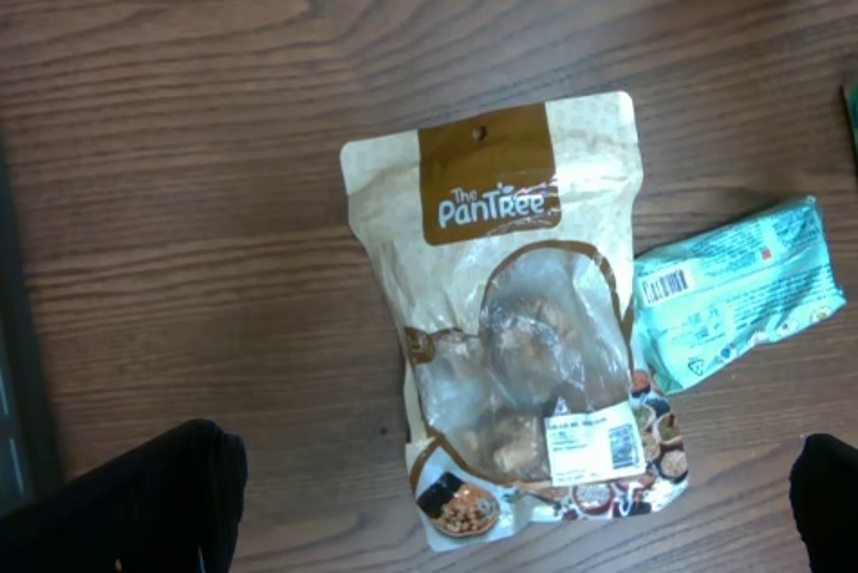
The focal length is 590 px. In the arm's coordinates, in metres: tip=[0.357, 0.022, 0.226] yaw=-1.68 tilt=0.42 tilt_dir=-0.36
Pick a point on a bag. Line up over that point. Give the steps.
Bag: pixel (515, 338)
Spot straight below the gripper: (468, 296)
Error right in the picture ~ 0.024 m
Error up in the picture ~ -0.023 m
Picture right, in the arm's axes = (cos(yaw), sin(yaw)) = (cos(-1.68), sin(-1.68)) = (-0.109, -0.994)
Picture up, in the arm's axes = (-sin(yaw), cos(yaw)) = (0.994, -0.109)
Move = error right * picture right + error up * picture up = 0.024 * (-0.109, -0.994) + (-0.023) * (0.994, -0.109) = (-0.025, -0.021) m
Goal = tip + move = (0.357, 0.022) + (-0.025, -0.021) = (0.332, 0.001) m
Distance to move = sqrt((-0.025)**2 + (-0.021)**2) = 0.033 m
Lined up to begin with (within 0.02 m)? 0.033 >= 0.02, so no
